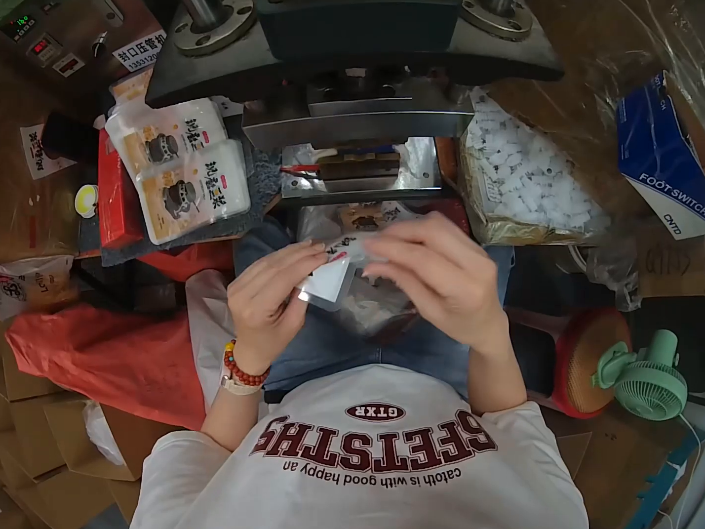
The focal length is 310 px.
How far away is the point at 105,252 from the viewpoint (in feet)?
1.293

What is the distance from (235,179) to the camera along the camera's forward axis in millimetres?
393

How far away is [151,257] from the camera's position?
1.920 ft

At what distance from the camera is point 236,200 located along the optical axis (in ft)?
1.292

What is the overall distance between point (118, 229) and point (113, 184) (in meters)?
0.078

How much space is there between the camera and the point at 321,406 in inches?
11.77

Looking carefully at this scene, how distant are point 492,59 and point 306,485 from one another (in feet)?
1.030

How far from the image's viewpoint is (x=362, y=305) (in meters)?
0.576

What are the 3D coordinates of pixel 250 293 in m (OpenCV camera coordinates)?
(-0.084, 0.024, 0.242)

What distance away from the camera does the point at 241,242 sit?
0.555m

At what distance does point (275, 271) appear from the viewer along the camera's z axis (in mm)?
250

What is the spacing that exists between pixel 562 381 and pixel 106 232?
1059mm

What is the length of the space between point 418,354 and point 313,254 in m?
0.355

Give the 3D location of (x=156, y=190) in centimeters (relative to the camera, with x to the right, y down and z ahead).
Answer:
(-29.0, -11.2, 37.4)

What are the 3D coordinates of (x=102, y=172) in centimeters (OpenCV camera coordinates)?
(-40.5, -15.1, 35.4)

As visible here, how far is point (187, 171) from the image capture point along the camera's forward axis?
0.385 meters

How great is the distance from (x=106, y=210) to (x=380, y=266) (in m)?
0.423

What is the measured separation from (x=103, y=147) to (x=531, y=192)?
66.5 centimetres
